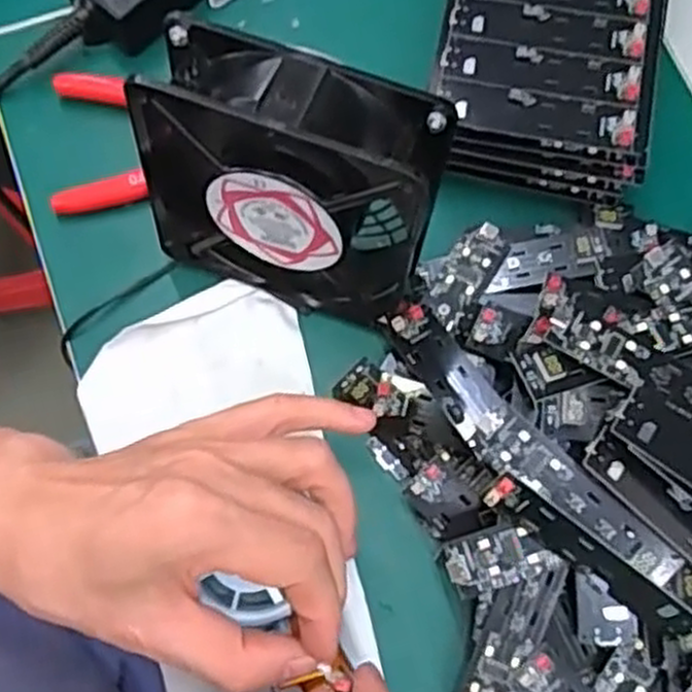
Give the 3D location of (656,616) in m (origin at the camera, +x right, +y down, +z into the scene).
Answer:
(0.118, 0.103, 0.309)

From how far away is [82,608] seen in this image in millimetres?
280

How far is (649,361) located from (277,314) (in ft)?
0.566

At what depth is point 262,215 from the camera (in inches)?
13.53

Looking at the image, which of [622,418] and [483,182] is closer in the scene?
[622,418]

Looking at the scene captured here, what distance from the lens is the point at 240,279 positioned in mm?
402

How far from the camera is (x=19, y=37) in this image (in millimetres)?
458

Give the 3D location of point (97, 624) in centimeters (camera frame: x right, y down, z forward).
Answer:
(-8.7, 9.7, 28.3)

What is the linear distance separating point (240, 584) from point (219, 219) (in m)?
0.154

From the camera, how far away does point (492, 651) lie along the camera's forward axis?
33.6 cm

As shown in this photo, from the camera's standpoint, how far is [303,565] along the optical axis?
0.893 feet

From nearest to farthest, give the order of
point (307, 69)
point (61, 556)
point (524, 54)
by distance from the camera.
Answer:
point (61, 556), point (307, 69), point (524, 54)

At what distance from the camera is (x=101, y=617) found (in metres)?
0.282

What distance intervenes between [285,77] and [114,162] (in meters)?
0.148

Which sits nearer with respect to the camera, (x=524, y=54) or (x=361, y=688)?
(x=361, y=688)

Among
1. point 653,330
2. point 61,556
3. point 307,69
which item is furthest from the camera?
point 653,330

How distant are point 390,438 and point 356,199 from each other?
12.0 centimetres

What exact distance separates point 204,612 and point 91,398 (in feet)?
0.461

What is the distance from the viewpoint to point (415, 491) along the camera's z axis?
1.175 ft

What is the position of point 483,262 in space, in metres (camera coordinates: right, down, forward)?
(0.066, -0.040, 0.399)

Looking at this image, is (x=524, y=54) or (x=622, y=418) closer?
(x=622, y=418)

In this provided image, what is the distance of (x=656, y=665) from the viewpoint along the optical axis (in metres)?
0.329

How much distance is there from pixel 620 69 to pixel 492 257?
10.4cm
